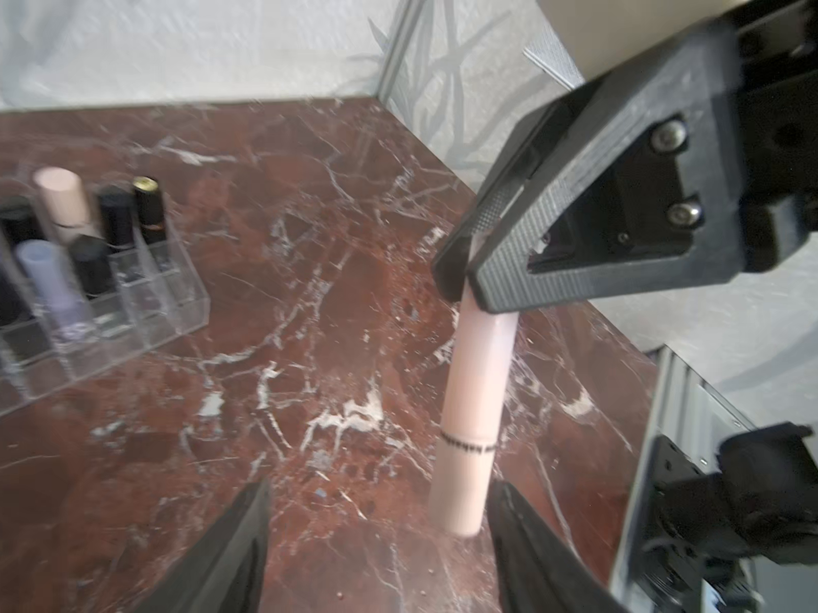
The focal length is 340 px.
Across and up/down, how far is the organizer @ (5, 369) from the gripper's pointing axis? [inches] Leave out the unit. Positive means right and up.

(-9.6, -1.9)

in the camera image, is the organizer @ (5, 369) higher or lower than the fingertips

higher

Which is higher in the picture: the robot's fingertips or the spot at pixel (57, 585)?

the robot's fingertips

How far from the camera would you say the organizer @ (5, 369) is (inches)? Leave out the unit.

8.8

